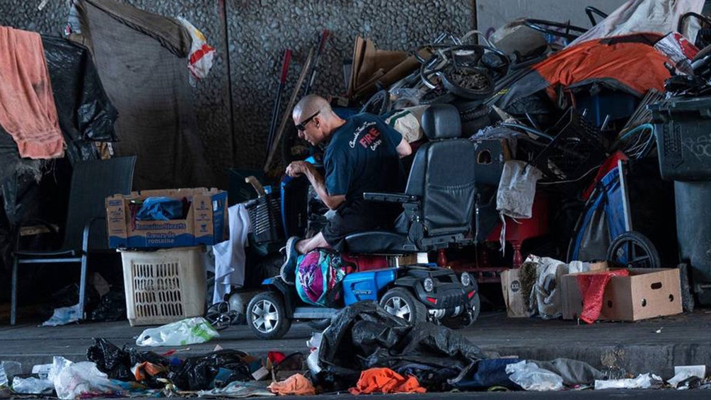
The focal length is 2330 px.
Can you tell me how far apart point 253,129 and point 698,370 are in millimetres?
13940

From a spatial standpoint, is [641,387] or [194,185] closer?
[641,387]

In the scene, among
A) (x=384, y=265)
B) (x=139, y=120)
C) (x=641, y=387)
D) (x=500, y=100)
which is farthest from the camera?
(x=139, y=120)

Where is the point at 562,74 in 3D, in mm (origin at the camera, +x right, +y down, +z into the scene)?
(1780, -1076, 20046)

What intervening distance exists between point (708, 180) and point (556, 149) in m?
2.29

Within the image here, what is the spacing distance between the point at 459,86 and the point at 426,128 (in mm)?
4636

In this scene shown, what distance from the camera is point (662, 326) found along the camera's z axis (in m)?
15.0

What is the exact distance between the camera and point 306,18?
1011 inches

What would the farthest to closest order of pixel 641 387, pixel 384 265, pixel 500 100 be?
pixel 500 100 > pixel 384 265 > pixel 641 387

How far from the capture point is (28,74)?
20903 mm

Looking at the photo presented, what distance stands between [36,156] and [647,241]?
605cm

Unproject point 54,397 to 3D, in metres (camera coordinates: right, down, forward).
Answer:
(-1.80, 1.18, 13.93)

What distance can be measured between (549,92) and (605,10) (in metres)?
4.21

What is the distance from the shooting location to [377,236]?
1514cm

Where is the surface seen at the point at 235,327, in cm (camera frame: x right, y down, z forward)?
(-94, 100, 1834)

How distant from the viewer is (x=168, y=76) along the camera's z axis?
24.8 m

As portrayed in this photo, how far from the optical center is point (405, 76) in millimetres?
23391

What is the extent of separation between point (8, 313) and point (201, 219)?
11.8ft

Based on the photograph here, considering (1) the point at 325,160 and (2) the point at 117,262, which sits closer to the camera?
(1) the point at 325,160

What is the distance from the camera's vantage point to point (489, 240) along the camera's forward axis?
61.3ft

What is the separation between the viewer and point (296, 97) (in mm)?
25146

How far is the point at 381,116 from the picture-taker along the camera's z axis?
19.4 m

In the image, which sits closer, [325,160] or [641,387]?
[641,387]
